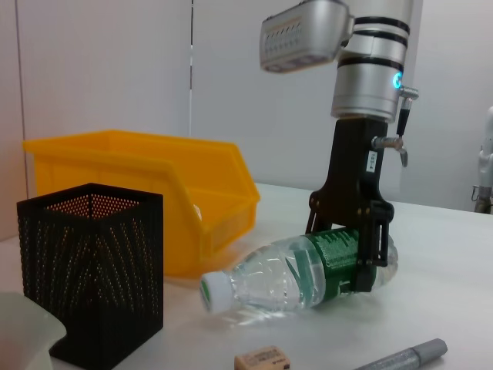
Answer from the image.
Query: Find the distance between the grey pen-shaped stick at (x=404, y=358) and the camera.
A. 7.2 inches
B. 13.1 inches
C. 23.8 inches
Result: B
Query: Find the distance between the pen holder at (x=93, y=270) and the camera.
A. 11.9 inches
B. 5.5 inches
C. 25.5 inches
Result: A
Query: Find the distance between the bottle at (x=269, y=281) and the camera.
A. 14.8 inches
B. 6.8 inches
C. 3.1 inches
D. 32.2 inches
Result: A
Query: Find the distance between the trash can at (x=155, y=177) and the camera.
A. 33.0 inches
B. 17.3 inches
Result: B
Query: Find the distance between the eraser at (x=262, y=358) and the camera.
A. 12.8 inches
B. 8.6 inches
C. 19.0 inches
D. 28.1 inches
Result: A
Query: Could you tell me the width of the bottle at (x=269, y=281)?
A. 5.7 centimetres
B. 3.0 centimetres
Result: A
